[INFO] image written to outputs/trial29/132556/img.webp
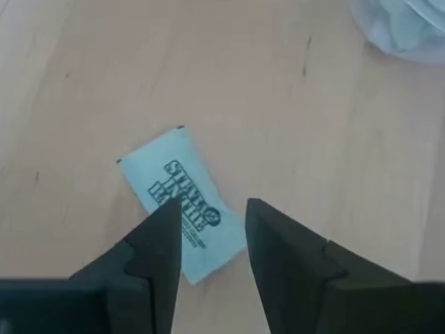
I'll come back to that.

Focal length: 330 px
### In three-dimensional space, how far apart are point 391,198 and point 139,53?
As the crow flies, point 391,198 to point 139,53 is 13.9 cm.

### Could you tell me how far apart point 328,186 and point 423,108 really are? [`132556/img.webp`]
A string stretched from point 328,186 to point 423,108 would measure 7.0 cm.

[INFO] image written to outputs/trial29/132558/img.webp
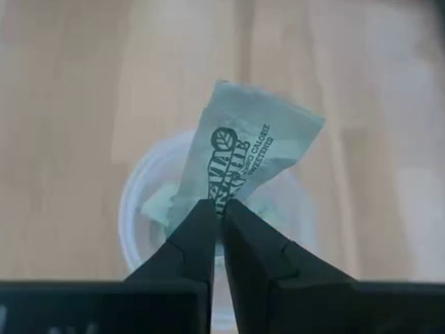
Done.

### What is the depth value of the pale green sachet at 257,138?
Along the camera's viewing axis, the pale green sachet at 257,138 is 10.2 cm out.

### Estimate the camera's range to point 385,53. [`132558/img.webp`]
The range from the camera to point 385,53 is 37.6 cm.

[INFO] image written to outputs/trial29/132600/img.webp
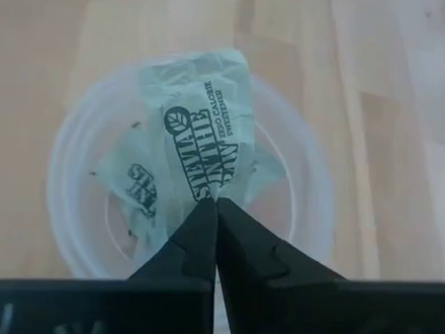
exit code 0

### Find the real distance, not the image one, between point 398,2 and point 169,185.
A string stretched from point 398,2 to point 169,185 would measure 30.8 cm.

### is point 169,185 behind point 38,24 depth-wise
No.

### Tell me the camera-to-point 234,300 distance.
Along the camera's viewing axis, point 234,300 is 7.8 cm out.

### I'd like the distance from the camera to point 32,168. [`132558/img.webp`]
Relative to the camera, point 32,168 sits at a depth of 20.3 cm.

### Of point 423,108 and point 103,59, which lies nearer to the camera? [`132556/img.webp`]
Between point 423,108 and point 103,59, the one more in the foreground is point 103,59.

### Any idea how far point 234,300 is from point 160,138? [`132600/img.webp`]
The distance separating point 234,300 and point 160,138 is roughly 5.6 cm.

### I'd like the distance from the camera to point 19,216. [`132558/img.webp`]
Seen from the camera, point 19,216 lies at a depth of 19.0 cm.

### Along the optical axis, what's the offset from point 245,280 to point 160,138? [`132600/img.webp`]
The depth of point 160,138 exceeds that of point 245,280 by 3.8 cm.

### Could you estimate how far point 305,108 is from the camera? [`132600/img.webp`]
Looking through the camera, point 305,108 is about 22.4 cm away.

